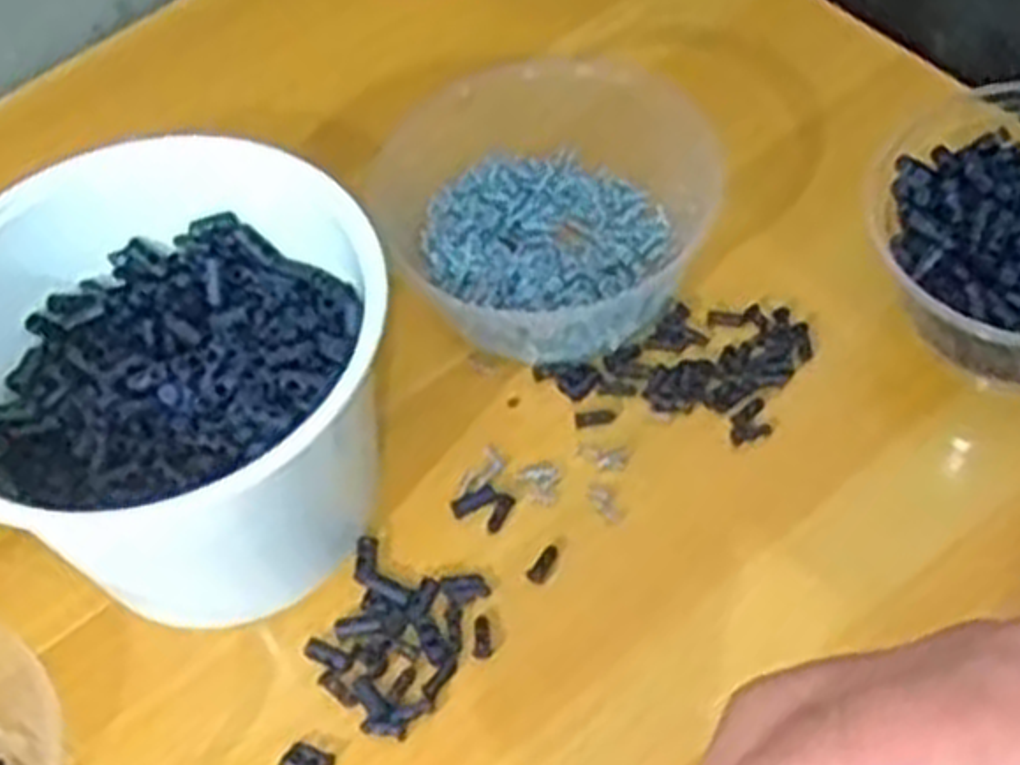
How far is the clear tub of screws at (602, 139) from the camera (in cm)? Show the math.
Edges: (361, 193), (724, 193)
Real size ≈ 15.2 cm
Size in pixels = 724 − 361 = 363 px
Focal length ≈ 1420 px
Distance from the camera = focal length × real size / size in pixels = 1420 × 15.2 / 363 = 59.5 cm
